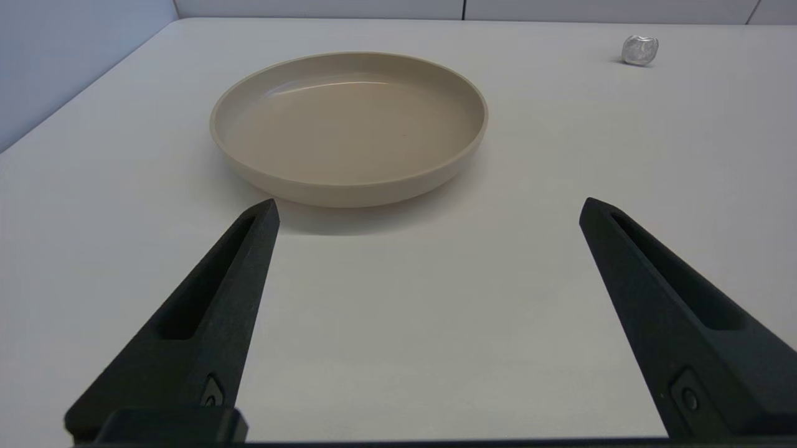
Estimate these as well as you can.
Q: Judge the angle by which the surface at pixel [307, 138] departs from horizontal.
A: 2°.
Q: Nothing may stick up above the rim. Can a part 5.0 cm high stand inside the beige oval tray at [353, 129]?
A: No.
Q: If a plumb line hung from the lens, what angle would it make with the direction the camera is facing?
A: 47°.
